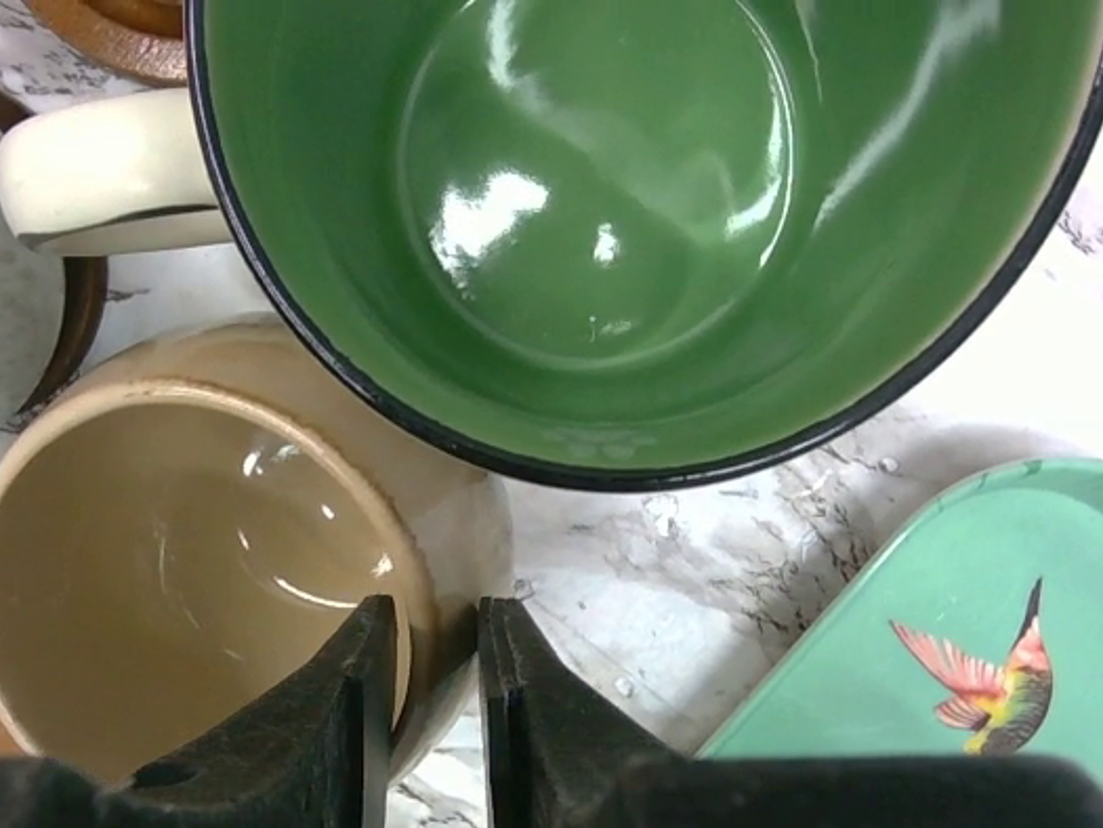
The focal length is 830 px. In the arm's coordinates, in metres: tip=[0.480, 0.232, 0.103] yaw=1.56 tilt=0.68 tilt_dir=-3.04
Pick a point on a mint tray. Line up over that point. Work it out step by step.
Mint tray: pixel (893, 631)
Spot straight below the gripper: (438, 609)
Error right in the image: about 0.115 m
Error up in the image: about -0.031 m
Image right, in the arm's axes = (cos(yaw), sin(yaw)) = (cos(1.56), sin(1.56)) = (0.011, 1.000)
Image up, in the arm's axes = (-sin(yaw), cos(yaw)) = (-1.000, 0.011)
Move = error right * image right + error up * image up = 0.115 * (0.011, 1.000) + (-0.031) * (-1.000, 0.011) = (0.032, 0.115) m
Goal = tip + move = (0.480, 0.232) + (0.032, 0.115) = (0.512, 0.347) m
Distance to move = sqrt(0.032^2 + 0.115^2) = 0.119 m
Lined up to begin with (within 0.02 m)? 0.119 >= 0.02, so no
